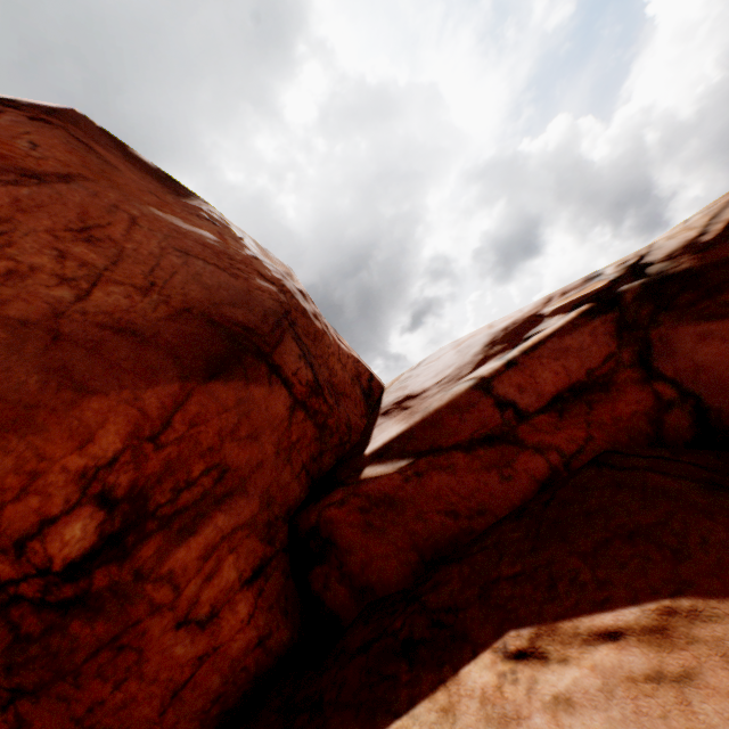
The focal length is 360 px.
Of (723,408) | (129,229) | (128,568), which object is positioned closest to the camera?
(128,568)

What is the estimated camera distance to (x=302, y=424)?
6.90 metres

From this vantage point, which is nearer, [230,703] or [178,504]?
[178,504]

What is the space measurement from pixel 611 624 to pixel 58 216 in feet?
29.4

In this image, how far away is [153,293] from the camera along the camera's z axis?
565cm

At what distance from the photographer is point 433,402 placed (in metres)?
7.34

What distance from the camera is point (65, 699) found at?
4.17 metres

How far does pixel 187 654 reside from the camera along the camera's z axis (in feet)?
15.4

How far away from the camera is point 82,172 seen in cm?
671

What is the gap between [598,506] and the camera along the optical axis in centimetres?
478

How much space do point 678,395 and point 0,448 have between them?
29.3 ft

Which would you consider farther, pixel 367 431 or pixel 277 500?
pixel 367 431

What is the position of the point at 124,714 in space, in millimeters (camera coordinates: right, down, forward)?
(-2911, 4253, 4426)

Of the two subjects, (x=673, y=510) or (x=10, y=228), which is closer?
(x=673, y=510)

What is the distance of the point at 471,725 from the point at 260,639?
3.08 metres

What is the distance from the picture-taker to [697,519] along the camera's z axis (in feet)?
13.4

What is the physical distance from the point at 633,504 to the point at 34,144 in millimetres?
11173

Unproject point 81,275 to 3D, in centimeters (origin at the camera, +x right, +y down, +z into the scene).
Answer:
(-408, -129, 525)

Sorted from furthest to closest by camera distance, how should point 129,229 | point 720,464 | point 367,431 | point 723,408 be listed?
point 367,431 → point 129,229 → point 723,408 → point 720,464

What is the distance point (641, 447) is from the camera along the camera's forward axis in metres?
5.52

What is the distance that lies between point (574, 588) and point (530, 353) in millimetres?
4084

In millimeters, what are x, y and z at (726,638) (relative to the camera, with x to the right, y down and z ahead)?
(3039, 2302, 3062)

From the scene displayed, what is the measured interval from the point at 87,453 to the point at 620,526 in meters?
6.33
